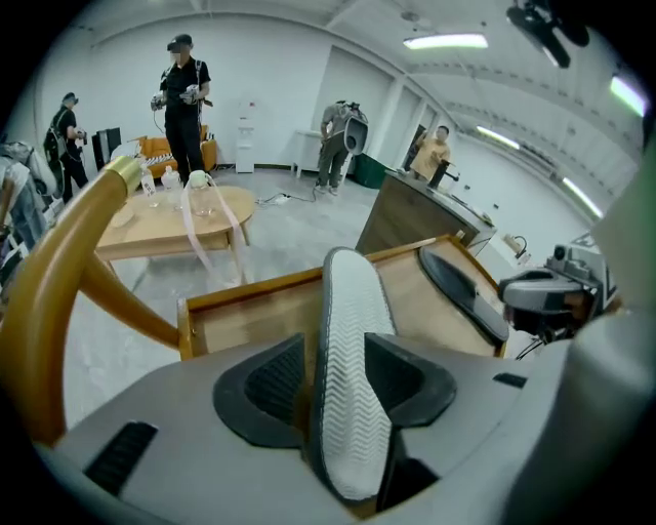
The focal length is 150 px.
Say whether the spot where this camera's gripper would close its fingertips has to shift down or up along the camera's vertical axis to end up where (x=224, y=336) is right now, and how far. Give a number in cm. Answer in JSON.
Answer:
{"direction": "down", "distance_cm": 2.0}

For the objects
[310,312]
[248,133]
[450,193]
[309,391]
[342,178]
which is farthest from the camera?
[342,178]

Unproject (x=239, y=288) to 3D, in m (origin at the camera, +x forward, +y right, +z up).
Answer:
(0.146, -0.097, -0.030)

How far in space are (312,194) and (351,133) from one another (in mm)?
924

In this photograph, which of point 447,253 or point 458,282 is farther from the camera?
point 447,253

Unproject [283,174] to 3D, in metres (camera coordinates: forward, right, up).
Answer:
(2.391, -0.831, 1.463)

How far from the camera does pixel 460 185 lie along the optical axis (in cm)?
386.5

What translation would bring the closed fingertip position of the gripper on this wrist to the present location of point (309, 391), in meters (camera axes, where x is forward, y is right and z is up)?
(0.009, -0.030, -0.070)

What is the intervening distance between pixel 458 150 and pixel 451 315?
6.236 meters

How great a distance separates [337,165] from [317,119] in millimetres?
1223

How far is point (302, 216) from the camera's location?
156.1 centimetres

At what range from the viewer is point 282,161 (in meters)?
2.506

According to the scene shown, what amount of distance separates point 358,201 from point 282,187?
3.756 ft

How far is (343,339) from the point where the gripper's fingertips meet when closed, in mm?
21

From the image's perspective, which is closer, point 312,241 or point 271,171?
point 312,241

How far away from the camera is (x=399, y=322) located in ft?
0.630

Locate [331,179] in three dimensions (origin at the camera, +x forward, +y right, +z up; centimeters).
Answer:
(218.3, -0.7, 121.3)

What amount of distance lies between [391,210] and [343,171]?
100.42 inches

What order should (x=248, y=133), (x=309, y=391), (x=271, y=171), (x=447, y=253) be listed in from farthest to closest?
(x=271, y=171) → (x=248, y=133) → (x=447, y=253) → (x=309, y=391)

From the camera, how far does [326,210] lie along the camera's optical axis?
1.795 meters

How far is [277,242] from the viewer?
119.8cm

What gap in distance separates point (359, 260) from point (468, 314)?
25.3 centimetres

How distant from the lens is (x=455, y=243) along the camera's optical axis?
414 mm

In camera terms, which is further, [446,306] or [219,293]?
[446,306]

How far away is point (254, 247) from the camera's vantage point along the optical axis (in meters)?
1.100

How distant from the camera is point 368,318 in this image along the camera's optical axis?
128mm

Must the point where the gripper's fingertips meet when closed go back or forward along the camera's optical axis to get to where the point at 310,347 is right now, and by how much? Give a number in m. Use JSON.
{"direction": "forward", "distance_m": 0.033}
